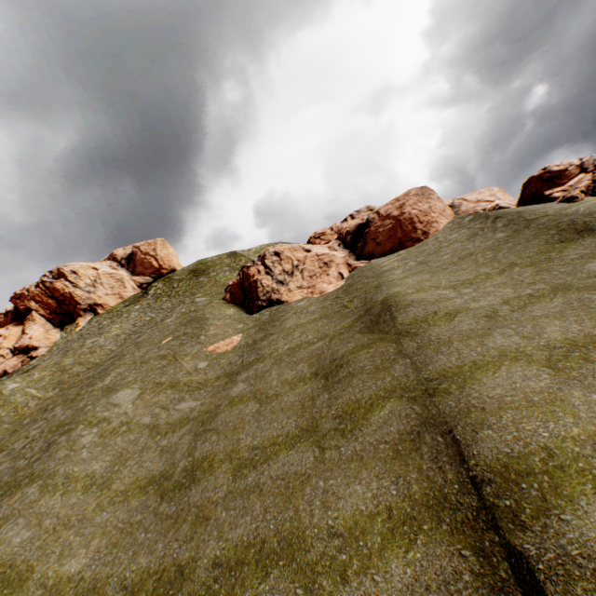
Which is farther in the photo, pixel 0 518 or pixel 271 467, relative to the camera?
pixel 0 518

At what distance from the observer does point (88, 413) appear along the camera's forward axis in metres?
17.3

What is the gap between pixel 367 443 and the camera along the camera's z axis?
7.59 m

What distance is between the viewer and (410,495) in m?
5.86

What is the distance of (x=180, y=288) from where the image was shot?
45.6 metres

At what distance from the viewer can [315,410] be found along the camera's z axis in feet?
33.1

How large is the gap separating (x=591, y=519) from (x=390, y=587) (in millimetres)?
3079

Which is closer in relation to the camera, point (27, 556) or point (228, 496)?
point (228, 496)

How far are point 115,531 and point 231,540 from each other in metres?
5.12

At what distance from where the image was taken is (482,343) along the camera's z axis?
8.68m

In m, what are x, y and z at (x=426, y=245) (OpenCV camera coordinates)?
(9.49, -3.90, 22.09)

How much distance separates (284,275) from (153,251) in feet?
124

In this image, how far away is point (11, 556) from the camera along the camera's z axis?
9.62 metres

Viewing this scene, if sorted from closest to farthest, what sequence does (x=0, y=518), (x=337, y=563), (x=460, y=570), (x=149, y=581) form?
1. (x=460, y=570)
2. (x=337, y=563)
3. (x=149, y=581)
4. (x=0, y=518)

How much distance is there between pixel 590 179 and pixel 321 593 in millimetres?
23871

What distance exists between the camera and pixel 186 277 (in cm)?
4791

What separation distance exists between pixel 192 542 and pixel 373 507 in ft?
16.7

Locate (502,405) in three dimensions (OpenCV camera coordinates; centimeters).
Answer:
(439, 231, 640)

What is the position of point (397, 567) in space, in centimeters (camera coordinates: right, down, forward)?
(165, 448, 495)

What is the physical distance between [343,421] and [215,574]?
4.57m

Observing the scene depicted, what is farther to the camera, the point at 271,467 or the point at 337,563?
the point at 271,467

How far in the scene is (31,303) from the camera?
47344mm

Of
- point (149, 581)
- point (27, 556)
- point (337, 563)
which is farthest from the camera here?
point (27, 556)
